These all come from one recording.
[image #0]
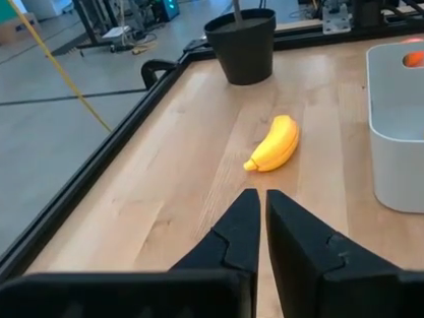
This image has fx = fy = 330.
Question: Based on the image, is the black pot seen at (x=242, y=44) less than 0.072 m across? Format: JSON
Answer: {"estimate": false}

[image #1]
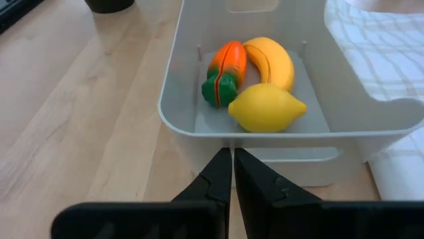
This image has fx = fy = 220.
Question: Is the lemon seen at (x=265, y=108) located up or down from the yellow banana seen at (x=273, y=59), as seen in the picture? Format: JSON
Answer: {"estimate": "down"}

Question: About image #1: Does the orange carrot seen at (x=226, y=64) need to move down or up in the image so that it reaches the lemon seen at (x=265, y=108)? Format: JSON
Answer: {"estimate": "down"}

